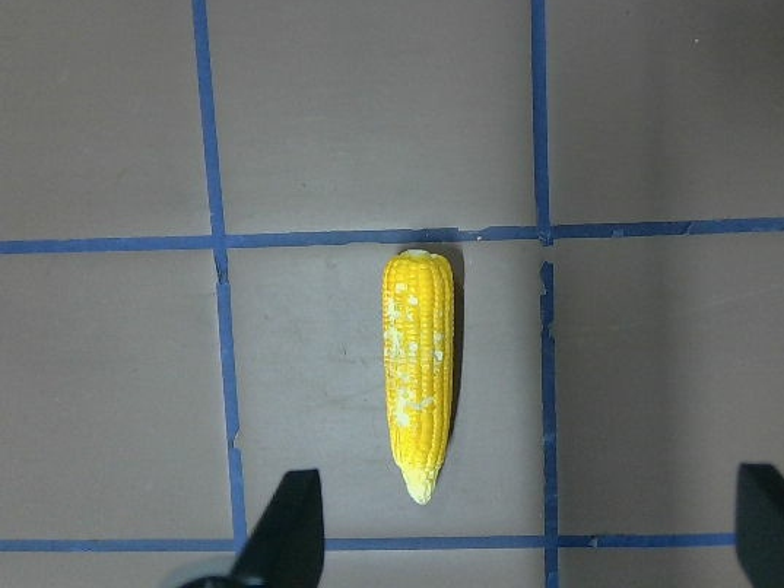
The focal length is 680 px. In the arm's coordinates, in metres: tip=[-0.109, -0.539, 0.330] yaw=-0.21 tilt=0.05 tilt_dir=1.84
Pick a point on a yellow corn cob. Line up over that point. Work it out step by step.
Yellow corn cob: pixel (416, 277)
Where the gripper would land: (502, 286)
Error right in the picture ≈ -0.057 m
Error up in the picture ≈ 0.013 m
Picture right, in the arm's axes = (cos(yaw), sin(yaw)) = (cos(-0.21), sin(-0.21)) = (0.978, -0.208)
Picture up, in the arm's axes = (-sin(yaw), cos(yaw)) = (0.208, 0.978)
Move = error right * picture right + error up * picture up = -0.057 * (0.978, -0.208) + 0.013 * (0.208, 0.978) = (-0.053, 0.025) m
New position = tip + move = (-0.109, -0.539) + (-0.053, 0.025) = (-0.162, -0.514) m
Length of the move = sqrt((-0.053)^2 + 0.025^2) = 0.059 m
Lined up already (within 0.02 m)? 0.059 >= 0.02, so no
